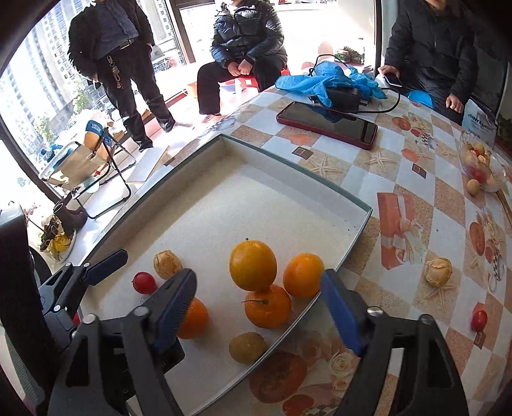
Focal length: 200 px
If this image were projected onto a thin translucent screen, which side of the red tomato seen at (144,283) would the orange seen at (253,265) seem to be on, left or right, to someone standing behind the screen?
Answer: Left.
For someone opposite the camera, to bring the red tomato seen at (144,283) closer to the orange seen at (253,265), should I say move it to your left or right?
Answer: Left.
